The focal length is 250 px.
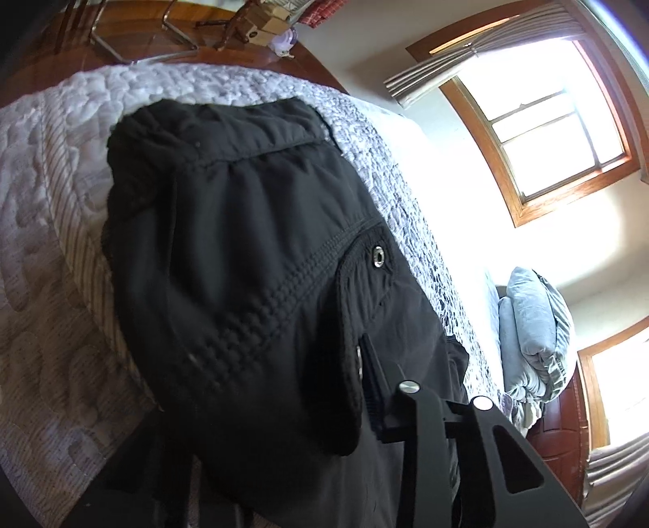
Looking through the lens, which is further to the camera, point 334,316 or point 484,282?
point 484,282

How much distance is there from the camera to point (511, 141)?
53.24 inches

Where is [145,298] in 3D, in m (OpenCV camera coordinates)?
(-0.055, 0.007, 0.061)

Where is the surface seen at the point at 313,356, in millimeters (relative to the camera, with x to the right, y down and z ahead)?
(-4, 31, 92)

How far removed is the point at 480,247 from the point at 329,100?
144.1 cm

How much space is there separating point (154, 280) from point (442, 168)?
59.03 inches

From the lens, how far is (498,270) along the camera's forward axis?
1799mm

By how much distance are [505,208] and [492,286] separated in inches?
30.95

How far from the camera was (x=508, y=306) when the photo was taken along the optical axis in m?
1.153

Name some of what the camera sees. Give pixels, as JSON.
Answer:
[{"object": "metal snap", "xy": [379, 256]}]

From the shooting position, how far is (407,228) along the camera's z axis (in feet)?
1.349

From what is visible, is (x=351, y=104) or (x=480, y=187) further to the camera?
(x=480, y=187)

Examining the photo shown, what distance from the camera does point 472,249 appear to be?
1.133 meters

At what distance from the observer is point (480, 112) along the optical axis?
4.388 feet

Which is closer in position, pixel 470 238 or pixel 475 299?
pixel 475 299

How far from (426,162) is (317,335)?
42.68 inches

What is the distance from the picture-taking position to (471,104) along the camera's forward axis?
1.329 metres

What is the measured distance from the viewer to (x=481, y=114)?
1344 millimetres
